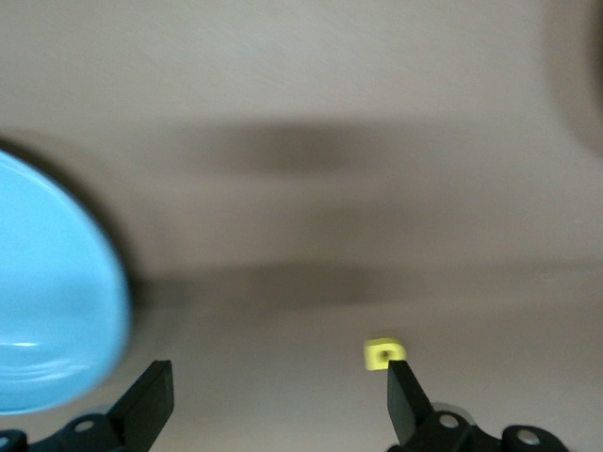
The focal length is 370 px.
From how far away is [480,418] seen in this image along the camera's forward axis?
1.031 ft

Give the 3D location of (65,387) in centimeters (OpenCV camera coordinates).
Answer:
(-17.7, 11.7, 26.8)

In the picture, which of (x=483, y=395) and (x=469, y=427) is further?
(x=483, y=395)

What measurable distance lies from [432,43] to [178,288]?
0.736 ft

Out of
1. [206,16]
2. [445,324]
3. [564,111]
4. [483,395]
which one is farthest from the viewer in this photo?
[483,395]

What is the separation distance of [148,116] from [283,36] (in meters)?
0.09

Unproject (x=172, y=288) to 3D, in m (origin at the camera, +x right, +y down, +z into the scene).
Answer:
(-0.093, 0.041, 0.256)

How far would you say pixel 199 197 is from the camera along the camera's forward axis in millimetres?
233

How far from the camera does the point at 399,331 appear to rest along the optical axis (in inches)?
10.93

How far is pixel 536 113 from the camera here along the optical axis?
0.22 metres

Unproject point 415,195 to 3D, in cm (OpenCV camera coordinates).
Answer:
(7.3, -2.3, 23.8)

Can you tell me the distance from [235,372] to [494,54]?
28.0 centimetres

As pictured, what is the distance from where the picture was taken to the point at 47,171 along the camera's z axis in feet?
0.73

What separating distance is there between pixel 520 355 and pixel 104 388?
33.3cm

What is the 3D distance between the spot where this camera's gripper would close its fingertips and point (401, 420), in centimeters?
5.8

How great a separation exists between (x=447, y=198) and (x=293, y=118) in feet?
0.37

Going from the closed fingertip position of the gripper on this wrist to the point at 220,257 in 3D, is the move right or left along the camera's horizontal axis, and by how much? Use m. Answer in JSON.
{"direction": "left", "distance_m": 0.047}

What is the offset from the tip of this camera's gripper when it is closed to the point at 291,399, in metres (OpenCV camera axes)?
(0.000, 0.077, 0.135)

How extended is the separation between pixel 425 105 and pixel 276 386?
0.23m

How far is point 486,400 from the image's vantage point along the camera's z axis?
1.007ft

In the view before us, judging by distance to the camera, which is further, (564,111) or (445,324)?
(445,324)

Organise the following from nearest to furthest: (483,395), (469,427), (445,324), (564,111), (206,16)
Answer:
(469,427), (206,16), (564,111), (445,324), (483,395)

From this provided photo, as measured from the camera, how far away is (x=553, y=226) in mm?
250

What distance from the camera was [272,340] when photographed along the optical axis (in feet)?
0.91

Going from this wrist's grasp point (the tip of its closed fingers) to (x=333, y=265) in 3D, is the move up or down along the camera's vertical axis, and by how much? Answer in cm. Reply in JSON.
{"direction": "up", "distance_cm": 3.8}

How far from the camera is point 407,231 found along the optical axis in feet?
0.81

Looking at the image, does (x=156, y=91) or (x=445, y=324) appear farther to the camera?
(x=445, y=324)
